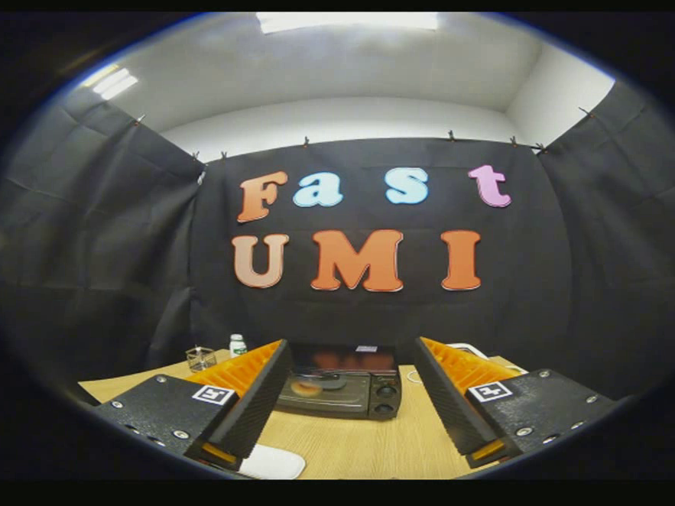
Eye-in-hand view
<question>How far away from the viewer does the spot at pixel (x=306, y=232) sit? Use centimetres.</question>
<answer>Depth: 108.4cm.</answer>
<question>Please verify whether the lens is less than 90cm from the spot at pixel (x=254, y=196).</question>
<answer>No</answer>
<question>From where this photo was taken, how far away is the spot at pixel (x=301, y=315)? Use centimetres.</question>
<answer>I'd estimate 100.8cm.</answer>
<question>How far is the spot at pixel (x=413, y=95) from me, looking through this camera? Use centimetres.</question>
<answer>Estimated at 198.0cm.</answer>
<question>Compare the spot at pixel (x=169, y=134) with the spot at pixel (x=157, y=318): which one is closer to the camera?</question>
<answer>the spot at pixel (x=157, y=318)</answer>
<question>Please estimate how far the spot at pixel (x=254, y=196) lies from the spot at pixel (x=157, y=318). Use centimetres.</question>
<answer>Around 86.1cm.</answer>
<question>how far the spot at pixel (x=413, y=95) from the spot at pixel (x=169, y=134)
Use centimetres.</question>
<answer>About 280.4cm.</answer>
<question>Between the spot at pixel (x=306, y=232) and the spot at pixel (x=151, y=193), what's the distance? Use centimetres.</question>
<answer>86.0cm</answer>
